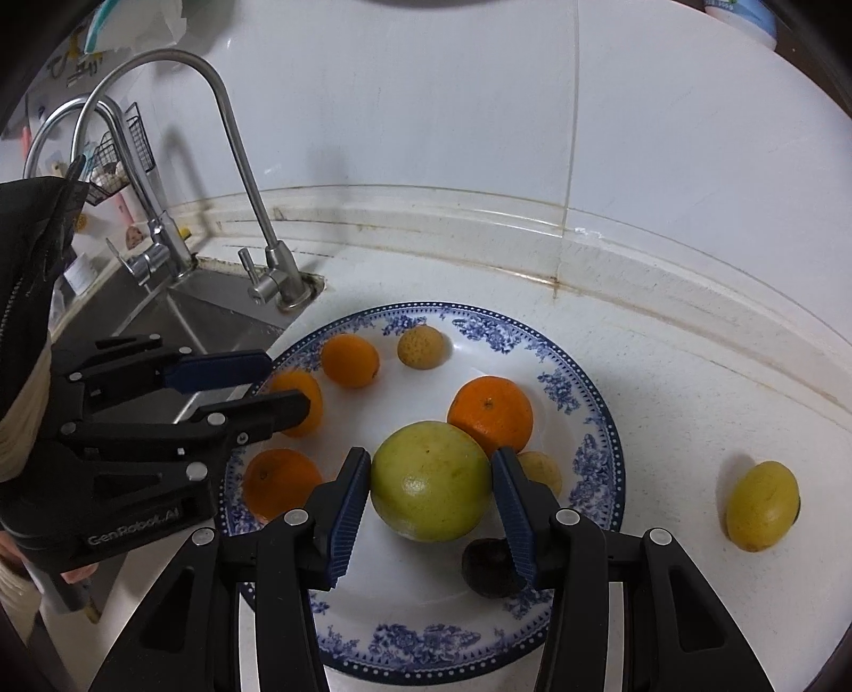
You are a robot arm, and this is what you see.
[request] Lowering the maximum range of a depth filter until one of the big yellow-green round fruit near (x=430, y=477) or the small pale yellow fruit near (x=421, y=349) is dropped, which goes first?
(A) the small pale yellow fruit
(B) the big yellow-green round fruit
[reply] (A) the small pale yellow fruit
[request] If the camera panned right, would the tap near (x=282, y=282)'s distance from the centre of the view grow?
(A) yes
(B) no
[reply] (A) yes
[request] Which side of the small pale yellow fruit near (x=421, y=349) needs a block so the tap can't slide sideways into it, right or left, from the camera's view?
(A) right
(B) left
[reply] (B) left
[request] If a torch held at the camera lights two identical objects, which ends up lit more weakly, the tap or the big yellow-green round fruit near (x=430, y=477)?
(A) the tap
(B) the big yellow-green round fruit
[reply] (A) the tap
